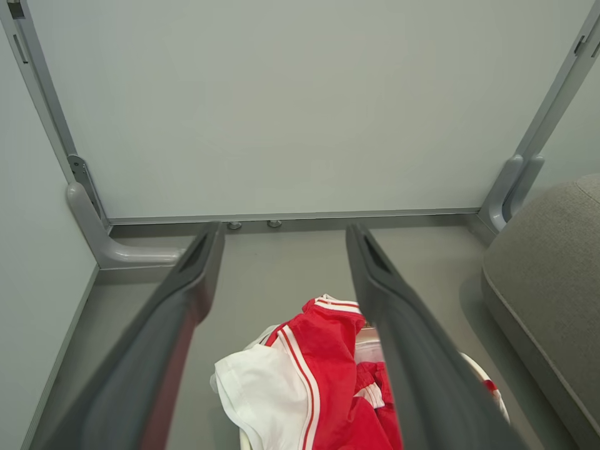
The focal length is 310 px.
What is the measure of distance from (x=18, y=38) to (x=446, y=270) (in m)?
0.877

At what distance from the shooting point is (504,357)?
593mm

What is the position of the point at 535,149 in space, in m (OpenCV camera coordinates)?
(0.552, -0.179, 0.733)

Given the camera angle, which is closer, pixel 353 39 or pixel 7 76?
pixel 7 76

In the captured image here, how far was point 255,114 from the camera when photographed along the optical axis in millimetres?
549

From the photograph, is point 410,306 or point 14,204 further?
point 14,204

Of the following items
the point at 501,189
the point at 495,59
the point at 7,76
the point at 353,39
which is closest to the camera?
the point at 7,76

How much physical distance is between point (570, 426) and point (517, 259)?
0.826ft

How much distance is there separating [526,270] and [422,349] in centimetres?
55.8

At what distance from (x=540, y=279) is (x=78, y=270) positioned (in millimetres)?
729

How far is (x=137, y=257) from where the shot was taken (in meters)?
0.552

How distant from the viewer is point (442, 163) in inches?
28.02

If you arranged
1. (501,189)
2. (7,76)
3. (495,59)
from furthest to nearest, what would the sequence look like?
(501,189) → (495,59) → (7,76)

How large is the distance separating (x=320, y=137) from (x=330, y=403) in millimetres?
457

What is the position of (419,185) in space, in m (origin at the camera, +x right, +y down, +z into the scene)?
(0.282, -0.095, 0.741)

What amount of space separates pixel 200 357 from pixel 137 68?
19.53 inches

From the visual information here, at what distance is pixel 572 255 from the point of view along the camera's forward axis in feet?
1.436

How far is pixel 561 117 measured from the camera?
2.260 feet

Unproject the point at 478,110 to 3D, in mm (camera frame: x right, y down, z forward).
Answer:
(366, -236, 637)

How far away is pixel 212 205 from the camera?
2.178 feet

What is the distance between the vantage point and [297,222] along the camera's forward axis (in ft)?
2.678

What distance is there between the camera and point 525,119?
676mm

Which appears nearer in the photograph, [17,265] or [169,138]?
[17,265]
